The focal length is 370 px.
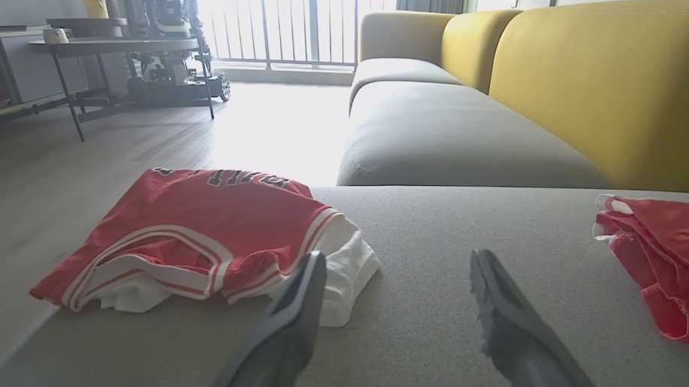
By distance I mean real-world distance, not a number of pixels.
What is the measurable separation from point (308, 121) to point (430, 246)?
7.450ft

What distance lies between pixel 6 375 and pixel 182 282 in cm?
13.7

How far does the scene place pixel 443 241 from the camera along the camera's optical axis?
0.375 meters

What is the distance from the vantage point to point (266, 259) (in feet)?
1.020

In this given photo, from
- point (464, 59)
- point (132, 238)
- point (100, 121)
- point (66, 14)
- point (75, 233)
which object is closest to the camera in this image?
point (132, 238)

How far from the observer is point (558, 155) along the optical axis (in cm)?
74.6

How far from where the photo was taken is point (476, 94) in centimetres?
143.7

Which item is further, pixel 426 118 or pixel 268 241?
pixel 426 118

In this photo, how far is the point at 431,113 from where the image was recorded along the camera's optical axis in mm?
1028

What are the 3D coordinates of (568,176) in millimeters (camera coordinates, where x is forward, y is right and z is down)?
(707, 462, -38)

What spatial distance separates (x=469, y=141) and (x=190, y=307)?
25.99 inches

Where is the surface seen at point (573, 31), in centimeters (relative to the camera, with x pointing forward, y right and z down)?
(96.9, 63.3, -45.5)

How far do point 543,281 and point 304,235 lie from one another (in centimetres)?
22.7

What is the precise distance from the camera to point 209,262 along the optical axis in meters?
0.353

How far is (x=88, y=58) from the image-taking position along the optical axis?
2.706 m

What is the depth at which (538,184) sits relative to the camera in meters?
0.706

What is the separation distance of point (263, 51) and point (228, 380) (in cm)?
437.9

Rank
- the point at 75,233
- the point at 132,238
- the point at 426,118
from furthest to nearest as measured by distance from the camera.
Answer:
the point at 75,233 > the point at 426,118 > the point at 132,238

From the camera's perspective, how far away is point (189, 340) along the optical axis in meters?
0.278

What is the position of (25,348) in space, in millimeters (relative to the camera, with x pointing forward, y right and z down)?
(304, -252, 123)

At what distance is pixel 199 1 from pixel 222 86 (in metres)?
0.595

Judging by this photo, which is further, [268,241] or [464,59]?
[464,59]

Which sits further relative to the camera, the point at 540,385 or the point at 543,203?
the point at 543,203
